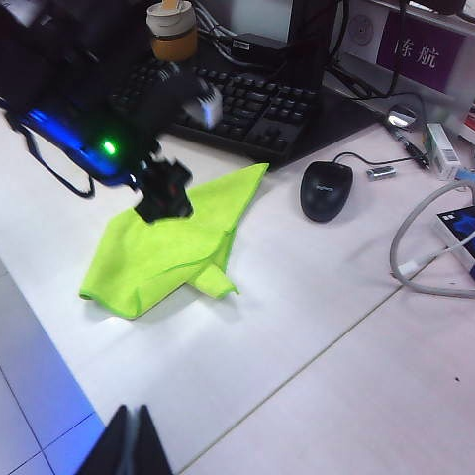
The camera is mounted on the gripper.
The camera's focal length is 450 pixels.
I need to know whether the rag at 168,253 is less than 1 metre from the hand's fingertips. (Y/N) Y
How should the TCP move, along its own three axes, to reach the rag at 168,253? left 6 mm, down 222 mm, forward 391 mm
